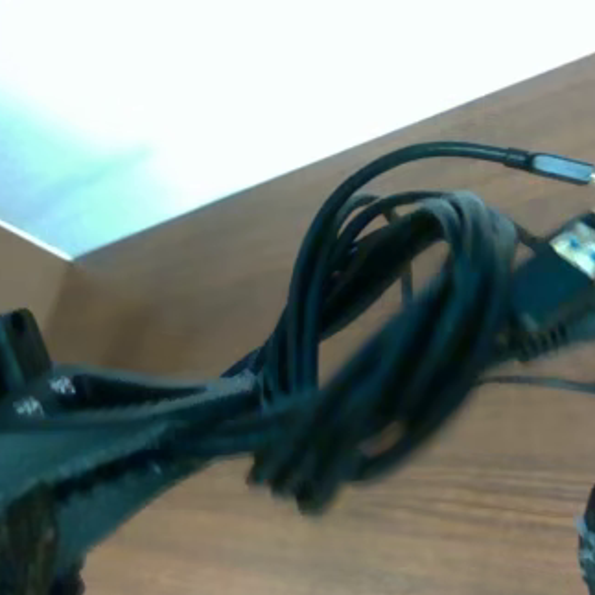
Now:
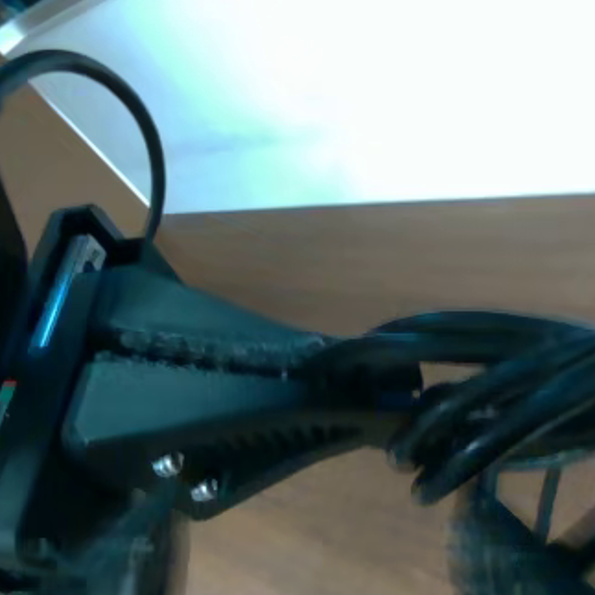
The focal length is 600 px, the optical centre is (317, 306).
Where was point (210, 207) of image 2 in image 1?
[117, 235]
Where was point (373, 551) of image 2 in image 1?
[352, 509]
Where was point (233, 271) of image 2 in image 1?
[154, 290]
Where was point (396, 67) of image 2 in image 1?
[235, 40]
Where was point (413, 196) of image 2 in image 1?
[300, 161]
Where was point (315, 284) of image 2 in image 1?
[234, 276]
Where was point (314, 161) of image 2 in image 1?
[195, 157]
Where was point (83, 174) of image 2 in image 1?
out of view
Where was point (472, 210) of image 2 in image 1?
[358, 157]
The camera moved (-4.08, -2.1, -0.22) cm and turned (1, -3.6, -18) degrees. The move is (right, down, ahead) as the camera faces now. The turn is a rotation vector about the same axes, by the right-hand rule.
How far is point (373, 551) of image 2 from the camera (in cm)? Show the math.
Same point in image 1: (352, 509)
Lens distortion: small
Without the rotation = (352, 509) rotated by (-1, 3.6, 18) degrees = (323, 528)
Parallax in x = 323 − 373 = -50 px
Pixels from centre = 323 − 317 = 6 px
Depth = (focal length × move right − pixels from centre × move ahead) / parallax = (600 × (-4.08) − 6 × (-0.22)) / (-50) = (-2448 − (-1.32)) / (-50) = -2446.68 / (-50) = 48.9 cm
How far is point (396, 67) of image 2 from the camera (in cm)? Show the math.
Same point in image 1: (235, 40)
Lens distortion: small
Without the rotation = (235, 40) rotated by (-1, 3.6, 18) degrees = (356, 47)
Parallax in x = 356 − 396 = -40 px
Pixels from centre = 356 − 317 = 39 px
Depth = (focal length × move right − pixels from centre × move ahead) / parallax = (600 × (-4.08) − 39 × (-0.22)) / (-40) = (-2448 − (-8.58)) / (-40) = -2439.42 / (-40) = 61.0 cm
